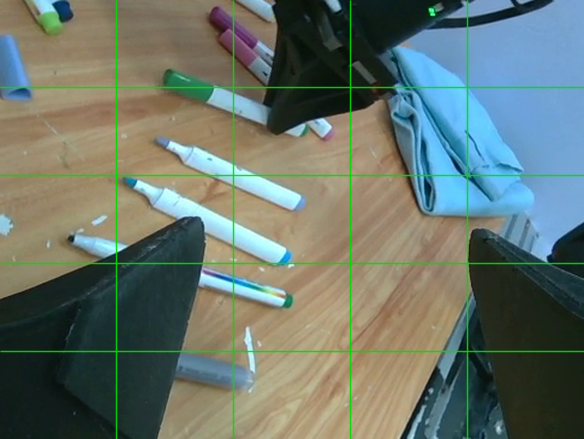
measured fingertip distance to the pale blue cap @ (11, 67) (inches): 7.1
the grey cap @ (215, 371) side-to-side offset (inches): left by 2.3
